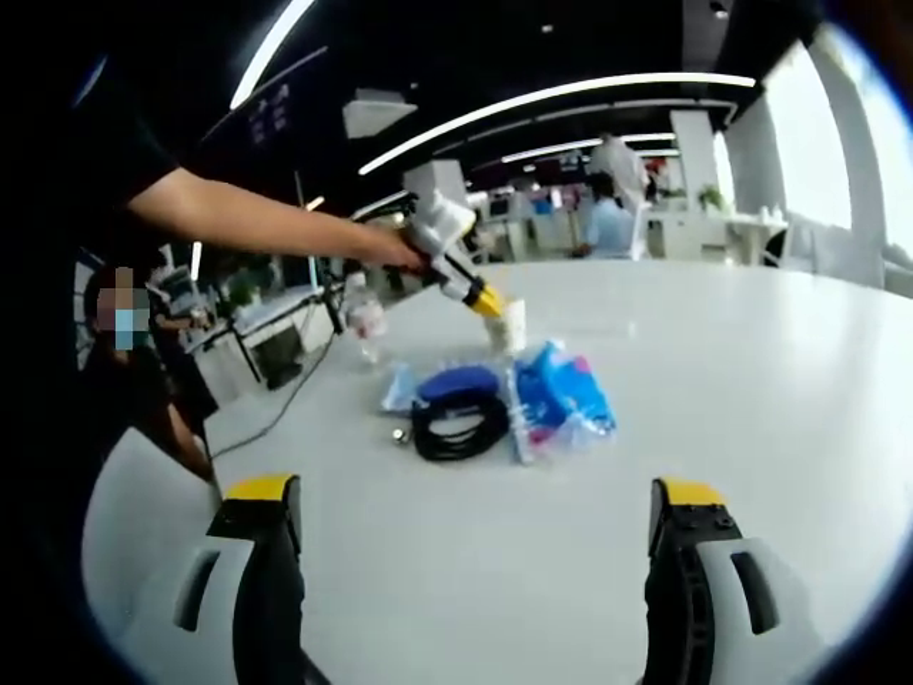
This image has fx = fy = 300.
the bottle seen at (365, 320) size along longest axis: 0.152 m
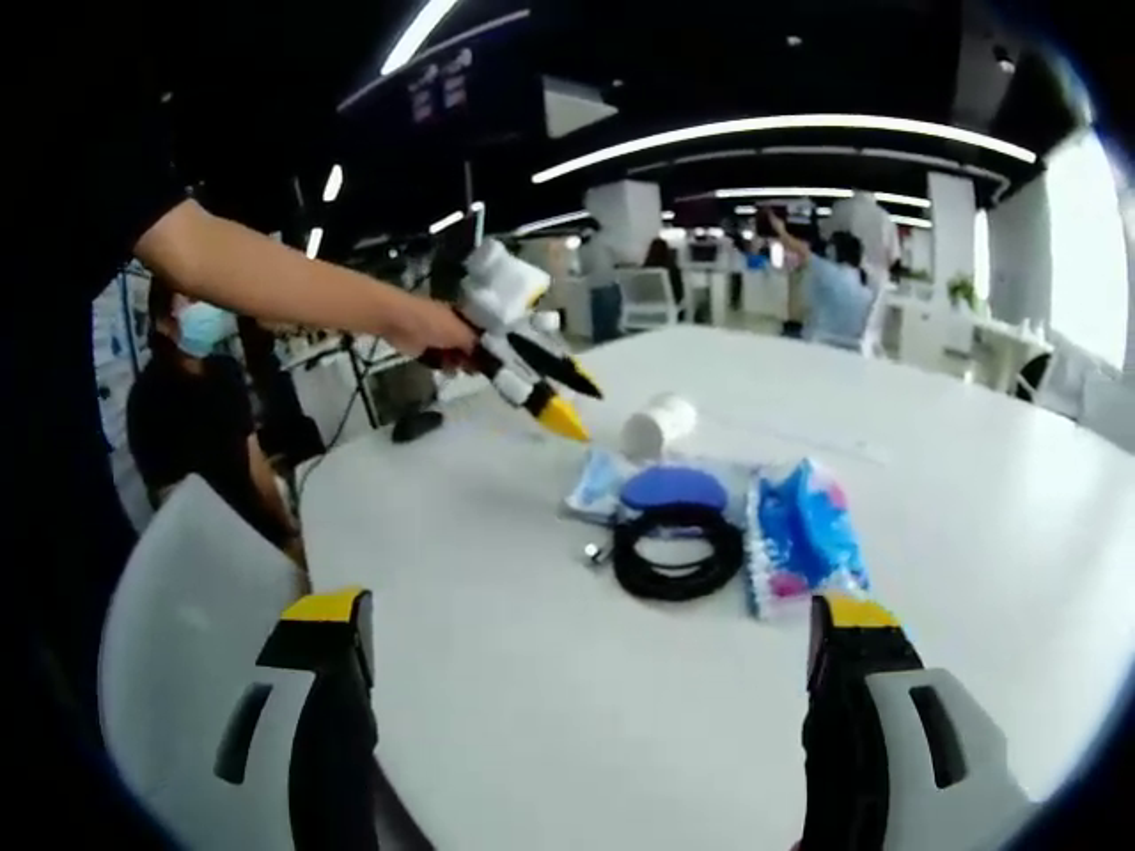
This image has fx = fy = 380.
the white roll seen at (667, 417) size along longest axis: 0.099 m
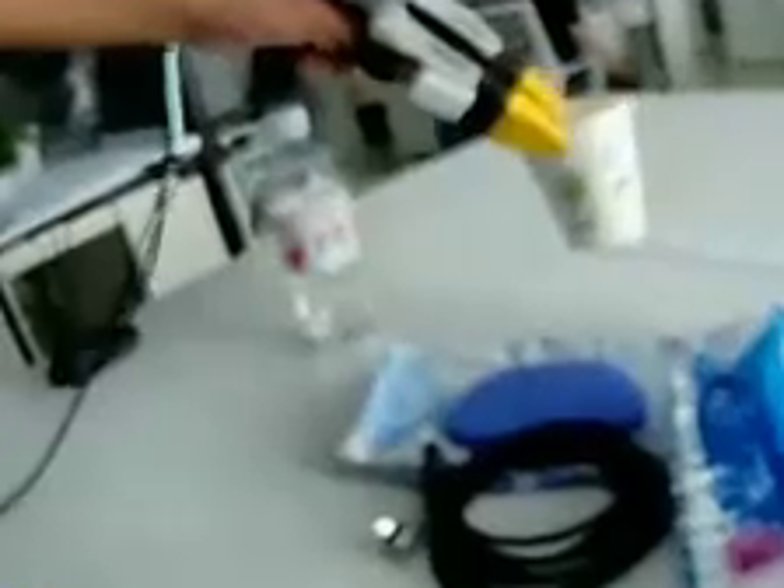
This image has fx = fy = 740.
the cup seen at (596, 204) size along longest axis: 0.085 m
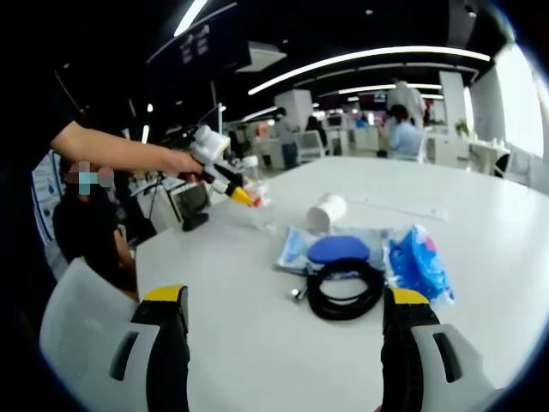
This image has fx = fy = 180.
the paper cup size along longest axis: 0.096 m
